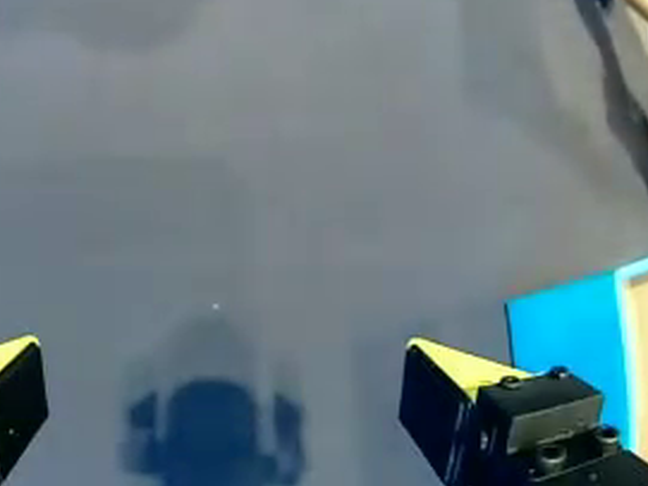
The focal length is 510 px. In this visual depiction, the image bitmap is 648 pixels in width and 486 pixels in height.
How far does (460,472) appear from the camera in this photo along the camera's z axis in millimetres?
95

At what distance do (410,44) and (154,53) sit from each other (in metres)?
0.244

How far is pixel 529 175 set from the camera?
457 millimetres

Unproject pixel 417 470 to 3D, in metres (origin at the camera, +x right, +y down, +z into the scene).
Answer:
(0.082, 0.186, 0.381)

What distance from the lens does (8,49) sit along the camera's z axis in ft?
1.227

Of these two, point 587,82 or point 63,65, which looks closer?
point 63,65

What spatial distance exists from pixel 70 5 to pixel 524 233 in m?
0.480

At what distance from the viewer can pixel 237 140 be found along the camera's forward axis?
40.3 cm

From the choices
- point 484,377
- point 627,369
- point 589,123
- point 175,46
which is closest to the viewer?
point 484,377

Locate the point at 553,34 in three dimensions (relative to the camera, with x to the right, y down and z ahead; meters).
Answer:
(0.278, -0.224, 0.508)

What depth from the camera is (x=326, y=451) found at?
370mm

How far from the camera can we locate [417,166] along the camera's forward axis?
0.433 meters

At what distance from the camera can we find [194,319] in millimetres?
368

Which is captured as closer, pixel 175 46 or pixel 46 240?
pixel 46 240

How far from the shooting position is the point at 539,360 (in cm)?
37.6

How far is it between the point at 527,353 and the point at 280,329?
8.08 inches

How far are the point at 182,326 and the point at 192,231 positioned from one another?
0.075 meters

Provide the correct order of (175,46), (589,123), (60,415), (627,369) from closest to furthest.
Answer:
(627,369)
(60,415)
(175,46)
(589,123)

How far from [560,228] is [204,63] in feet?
1.209

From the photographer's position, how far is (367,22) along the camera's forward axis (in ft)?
1.492

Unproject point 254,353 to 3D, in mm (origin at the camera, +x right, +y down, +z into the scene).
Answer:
(-50, 84, 373)

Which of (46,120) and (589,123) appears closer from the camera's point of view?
(46,120)

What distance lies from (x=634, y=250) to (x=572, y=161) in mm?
122
